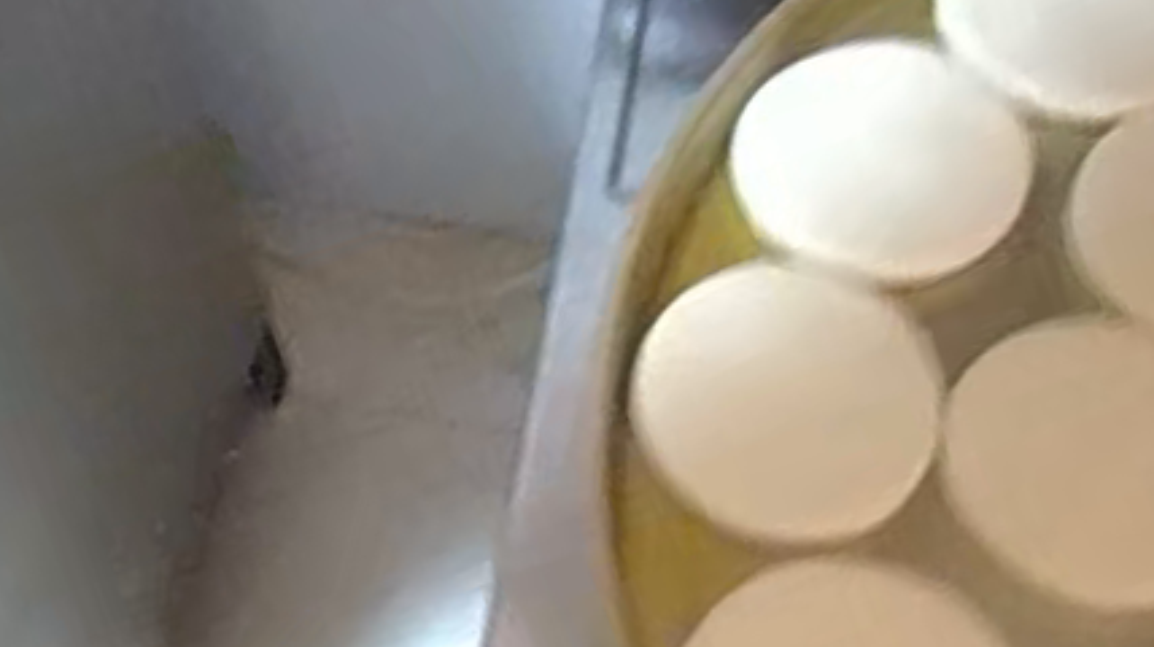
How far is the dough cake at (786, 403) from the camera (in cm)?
70.4
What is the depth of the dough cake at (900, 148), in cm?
74.8
